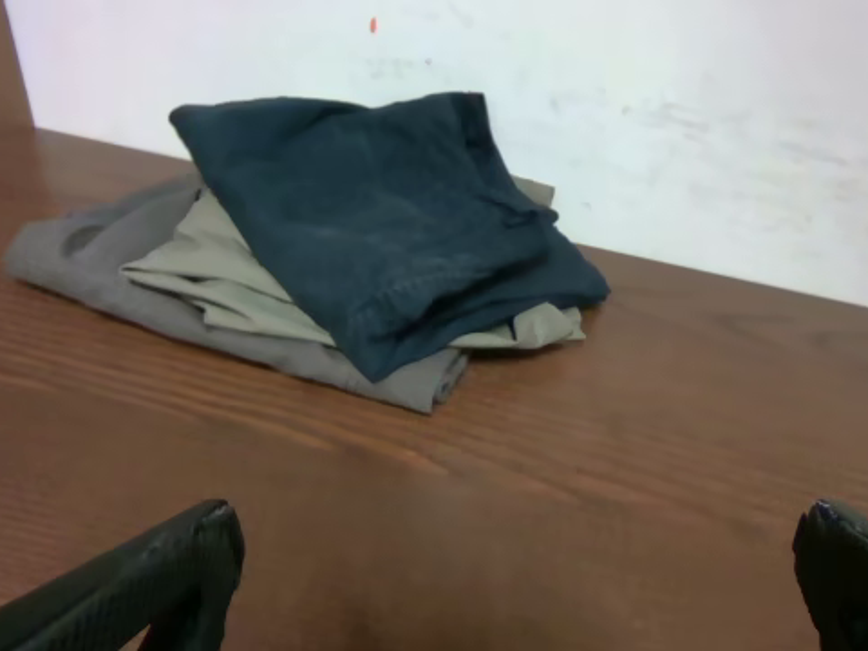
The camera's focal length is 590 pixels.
Left/right offset of the navy cloth located at [393, 226] with respect to the end effector? 0.091 meters to the left.
How far ahead of the fingertips, along the approach axis, is the navy cloth located at [393, 226]? Around 0.327 meters.
